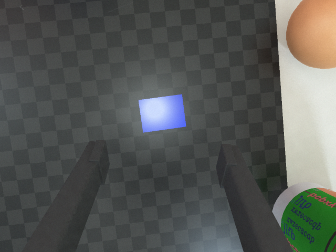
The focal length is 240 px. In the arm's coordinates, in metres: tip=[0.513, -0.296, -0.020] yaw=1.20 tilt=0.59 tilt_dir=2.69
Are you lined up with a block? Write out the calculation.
Block: at (162, 112)
Where the gripper would land: (160, 143)
Error right in the image ≈ 0.000 m
Error up in the image ≈ 0.026 m
Image right, in the arm's axes = (cos(yaw), sin(yaw)) = (cos(1.20), sin(1.20)) = (0.362, 0.932)
Image up, in the arm's axes = (-sin(yaw), cos(yaw)) = (-0.932, 0.362)
Move = error right * image right + error up * image up = 0.000 * (0.362, 0.932) + 0.026 * (-0.932, 0.362) = (-0.024, 0.009) m
New position = tip + move = (0.513, -0.296) + (-0.024, 0.009) = (0.489, -0.287) m
Length of the move = sqrt((-0.024)^2 + 0.009^2) = 0.026 m
Lined up (within 0.02 m)? 0.026 >= 0.02, so no
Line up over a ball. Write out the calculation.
Ball: at (313, 33)
Where the gripper would land: (160, 143)
Error right in the image ≈ 0.096 m
Error up in the image ≈ 0.080 m
Image right, in the arm's axes = (cos(yaw), sin(yaw)) = (cos(1.20), sin(1.20)) = (0.362, 0.932)
Image up, in the arm's axes = (-sin(yaw), cos(yaw)) = (-0.932, 0.362)
Move = error right * image right + error up * image up = 0.096 * (0.362, 0.932) + 0.080 * (-0.932, 0.362) = (-0.040, 0.118) m
New position = tip + move = (0.513, -0.296) + (-0.040, 0.118) = (0.473, -0.178) m
Length of the move = sqrt((-0.040)^2 + 0.118^2) = 0.125 m
Lined up to begin with (within 0.02 m)? 0.125 >= 0.02, so no
